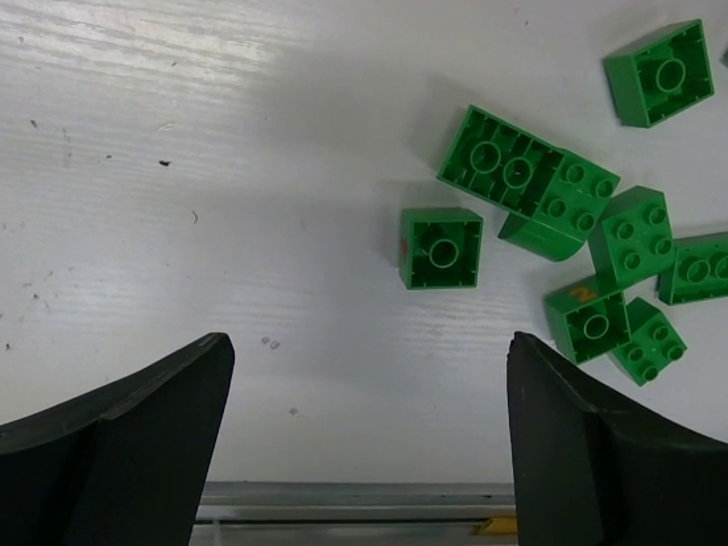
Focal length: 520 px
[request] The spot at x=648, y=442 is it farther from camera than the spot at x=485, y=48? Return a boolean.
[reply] False
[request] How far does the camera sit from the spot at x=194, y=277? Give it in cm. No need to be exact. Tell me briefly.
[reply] Depth: 23 centimetres.
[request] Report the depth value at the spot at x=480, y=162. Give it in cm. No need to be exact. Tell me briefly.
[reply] Roughly 22 centimetres.
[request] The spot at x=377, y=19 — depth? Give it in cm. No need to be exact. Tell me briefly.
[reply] Around 21 centimetres.
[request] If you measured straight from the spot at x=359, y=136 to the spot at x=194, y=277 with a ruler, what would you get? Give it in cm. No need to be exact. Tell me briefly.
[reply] 10 centimetres or so.
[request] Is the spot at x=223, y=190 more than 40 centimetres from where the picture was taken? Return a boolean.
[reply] False
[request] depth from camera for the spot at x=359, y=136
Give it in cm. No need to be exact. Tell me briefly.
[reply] About 22 centimetres.
